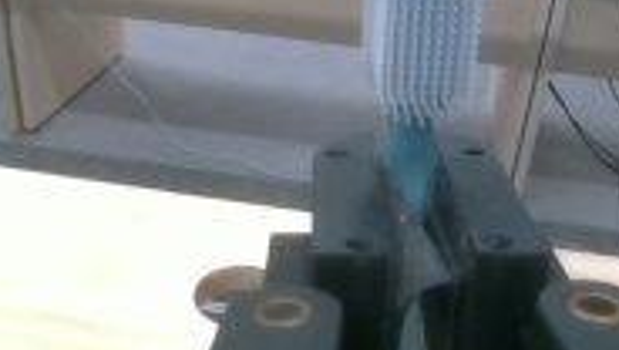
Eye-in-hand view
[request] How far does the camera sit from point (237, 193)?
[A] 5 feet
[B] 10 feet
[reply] [A]
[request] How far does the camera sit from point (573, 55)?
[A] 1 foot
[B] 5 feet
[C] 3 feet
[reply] [B]
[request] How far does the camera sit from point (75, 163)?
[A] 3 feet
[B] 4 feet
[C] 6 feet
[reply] [C]
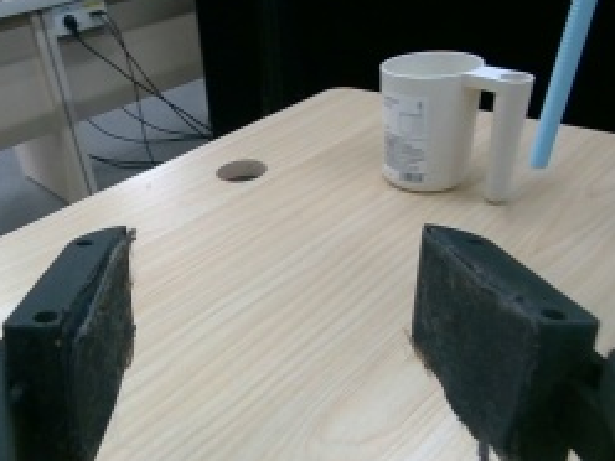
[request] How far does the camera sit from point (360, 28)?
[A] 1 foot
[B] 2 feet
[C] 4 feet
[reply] [C]
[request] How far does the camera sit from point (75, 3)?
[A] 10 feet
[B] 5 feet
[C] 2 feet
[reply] [B]
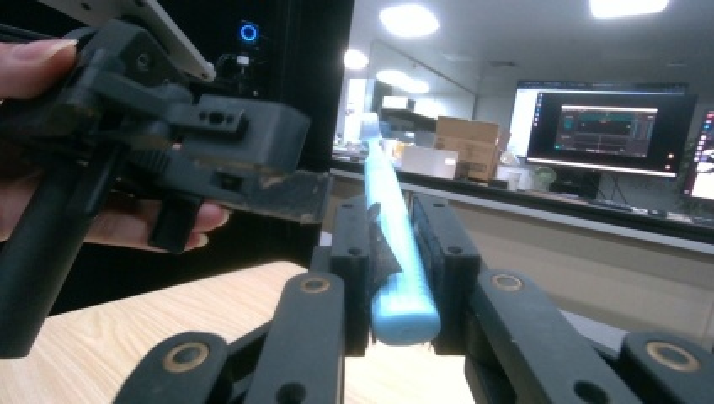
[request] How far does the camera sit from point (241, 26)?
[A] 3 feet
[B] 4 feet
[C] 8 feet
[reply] [B]
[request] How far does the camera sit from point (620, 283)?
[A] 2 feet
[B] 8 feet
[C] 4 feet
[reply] [C]
